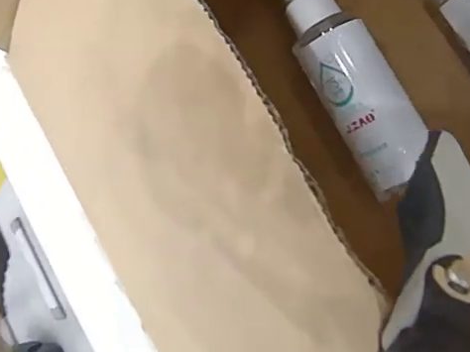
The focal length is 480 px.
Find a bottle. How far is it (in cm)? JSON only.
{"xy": [382, 129], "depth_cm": 23.0}
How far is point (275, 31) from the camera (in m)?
0.273
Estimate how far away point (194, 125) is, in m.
0.134
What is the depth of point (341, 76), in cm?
23.6
